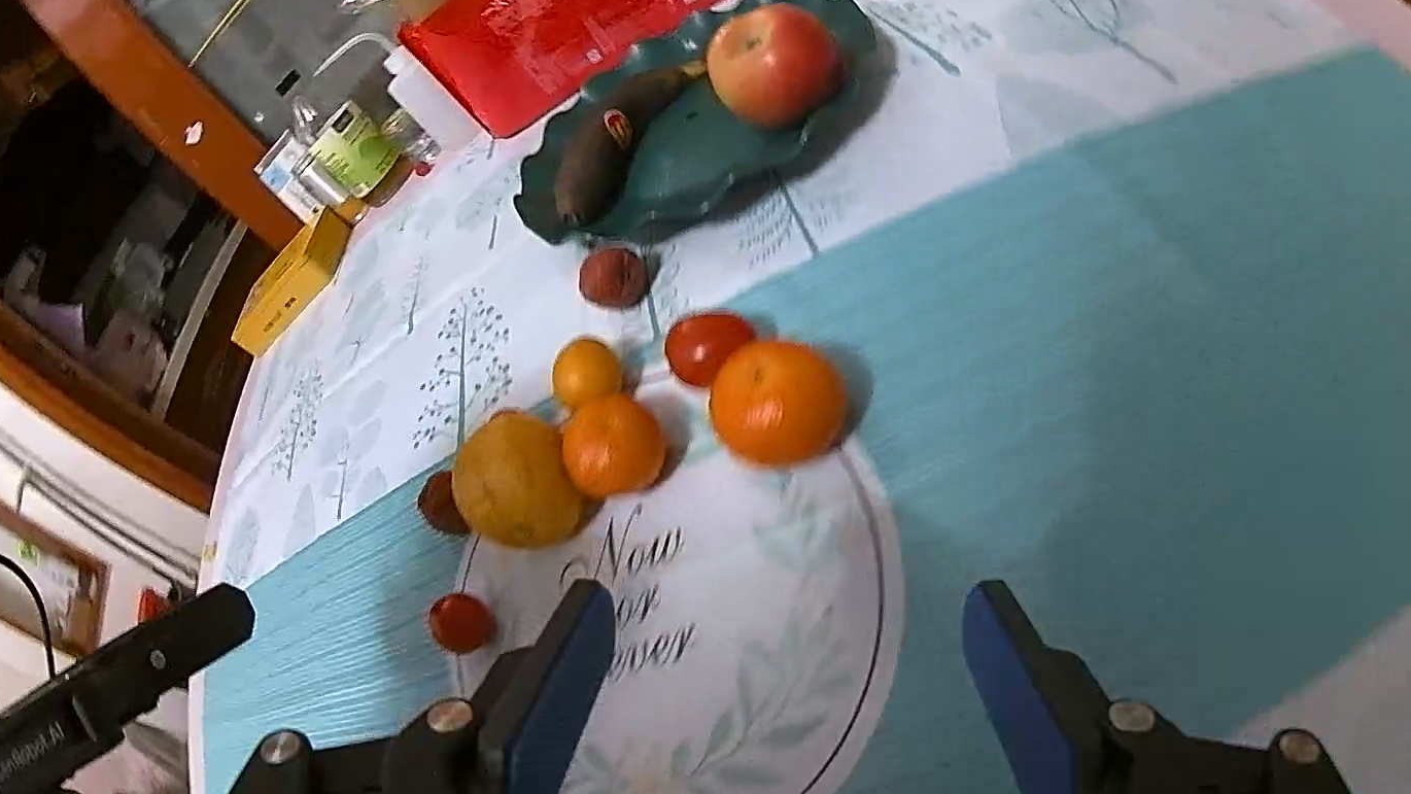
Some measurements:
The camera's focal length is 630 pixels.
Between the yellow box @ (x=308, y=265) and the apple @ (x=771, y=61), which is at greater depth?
The yellow box, by depth.
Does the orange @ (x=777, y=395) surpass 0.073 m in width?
No.
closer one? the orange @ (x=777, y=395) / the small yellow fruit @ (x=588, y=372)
The orange is closer to the camera.
